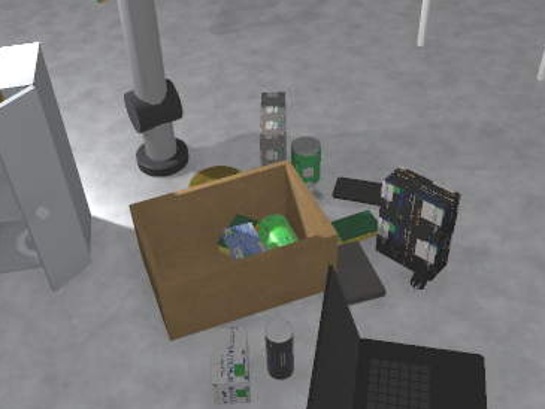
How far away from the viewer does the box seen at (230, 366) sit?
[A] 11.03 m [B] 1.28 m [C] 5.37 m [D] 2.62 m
B
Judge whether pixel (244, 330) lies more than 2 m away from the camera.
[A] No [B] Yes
A
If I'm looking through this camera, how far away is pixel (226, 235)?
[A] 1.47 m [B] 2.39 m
A
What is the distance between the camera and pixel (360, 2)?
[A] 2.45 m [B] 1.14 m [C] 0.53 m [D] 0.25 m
A
